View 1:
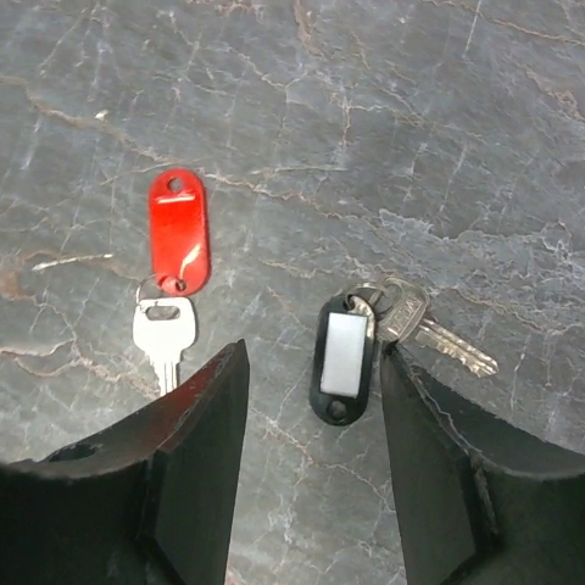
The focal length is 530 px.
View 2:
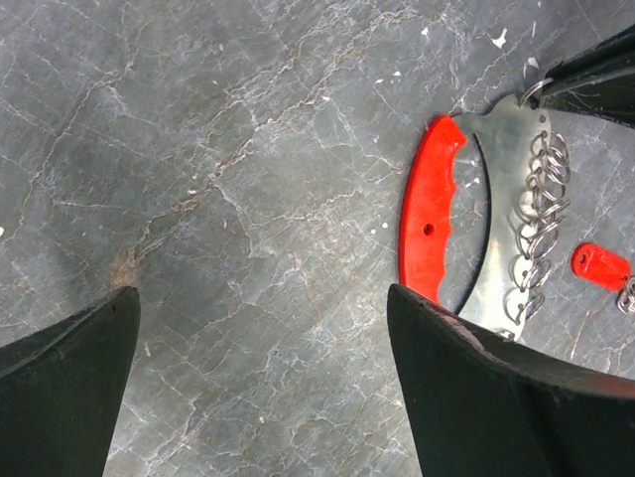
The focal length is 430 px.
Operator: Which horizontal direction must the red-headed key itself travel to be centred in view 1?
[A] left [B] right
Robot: [B] right
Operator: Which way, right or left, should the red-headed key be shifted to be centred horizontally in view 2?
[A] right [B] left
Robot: [B] left
